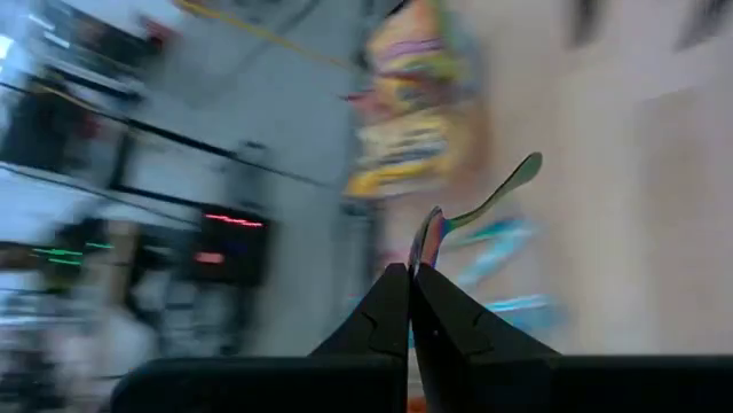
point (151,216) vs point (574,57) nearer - point (574,57)
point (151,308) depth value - 221 cm
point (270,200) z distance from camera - 268 cm
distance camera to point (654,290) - 28 cm
